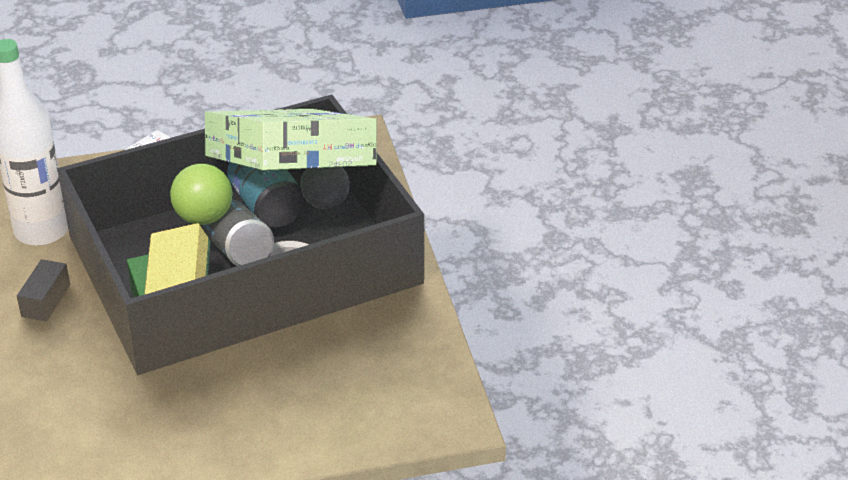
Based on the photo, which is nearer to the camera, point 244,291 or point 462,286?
point 244,291

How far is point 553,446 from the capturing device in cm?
272.4

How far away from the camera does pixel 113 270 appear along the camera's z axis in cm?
193.5

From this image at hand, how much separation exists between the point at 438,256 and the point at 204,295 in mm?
1213

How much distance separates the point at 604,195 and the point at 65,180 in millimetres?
1461

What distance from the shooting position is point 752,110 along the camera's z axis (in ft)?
11.47

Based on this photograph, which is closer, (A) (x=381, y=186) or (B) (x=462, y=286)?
(A) (x=381, y=186)

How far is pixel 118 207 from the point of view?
7.109 ft

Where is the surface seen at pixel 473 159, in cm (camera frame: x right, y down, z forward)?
(10.6, -17.2, 335.4)

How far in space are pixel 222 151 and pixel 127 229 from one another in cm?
20.0

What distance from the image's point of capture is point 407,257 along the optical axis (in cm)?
205.5

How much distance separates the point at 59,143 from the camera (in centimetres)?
339.1

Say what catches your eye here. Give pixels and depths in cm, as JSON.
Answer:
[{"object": "bottle", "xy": [28, 157], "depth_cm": 206.2}]

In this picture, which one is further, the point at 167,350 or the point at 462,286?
the point at 462,286

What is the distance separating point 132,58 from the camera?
3645mm

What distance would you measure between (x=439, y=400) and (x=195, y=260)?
35.5 cm

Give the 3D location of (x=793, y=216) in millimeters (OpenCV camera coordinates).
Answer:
(757, -48, 3211)

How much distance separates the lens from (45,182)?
2.10 meters
